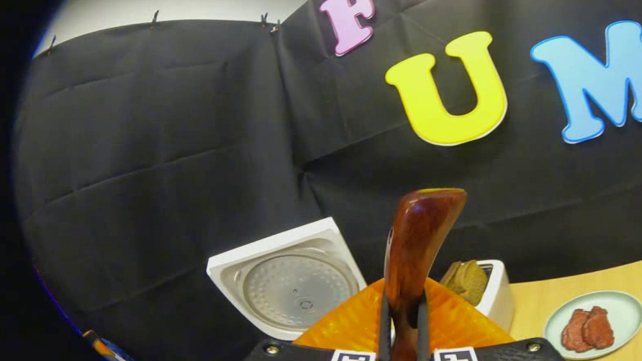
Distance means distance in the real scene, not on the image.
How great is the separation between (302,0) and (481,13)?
238.9 cm

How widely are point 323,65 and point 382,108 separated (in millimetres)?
331

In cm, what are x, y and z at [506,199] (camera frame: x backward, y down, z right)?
(-55.8, 6.4, 47.7)

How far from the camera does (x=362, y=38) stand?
75.3cm

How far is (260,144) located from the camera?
1.158 metres

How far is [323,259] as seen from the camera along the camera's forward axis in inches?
15.12

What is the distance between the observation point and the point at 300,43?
959 millimetres

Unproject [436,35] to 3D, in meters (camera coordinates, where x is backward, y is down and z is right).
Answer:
(-0.582, -0.472, 0.297)

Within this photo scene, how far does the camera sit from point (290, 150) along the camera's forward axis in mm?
1076

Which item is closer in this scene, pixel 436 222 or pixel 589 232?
pixel 436 222

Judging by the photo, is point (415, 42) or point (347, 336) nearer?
point (347, 336)

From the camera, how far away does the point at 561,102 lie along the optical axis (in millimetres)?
391

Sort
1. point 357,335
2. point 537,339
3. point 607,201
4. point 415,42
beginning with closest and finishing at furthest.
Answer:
point 537,339, point 357,335, point 607,201, point 415,42

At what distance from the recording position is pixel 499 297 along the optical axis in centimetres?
33.2

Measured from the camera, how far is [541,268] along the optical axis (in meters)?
0.510

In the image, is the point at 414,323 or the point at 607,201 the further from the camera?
the point at 607,201

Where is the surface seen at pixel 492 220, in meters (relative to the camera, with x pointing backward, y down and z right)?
(-0.601, 0.135, 0.462)

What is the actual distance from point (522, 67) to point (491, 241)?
0.559m

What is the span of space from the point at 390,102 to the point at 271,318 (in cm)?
70.2

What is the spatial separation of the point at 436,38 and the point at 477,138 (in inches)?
13.96

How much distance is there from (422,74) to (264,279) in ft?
2.236

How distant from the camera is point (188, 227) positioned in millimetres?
1056

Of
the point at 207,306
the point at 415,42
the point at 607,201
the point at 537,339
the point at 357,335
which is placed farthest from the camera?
the point at 207,306
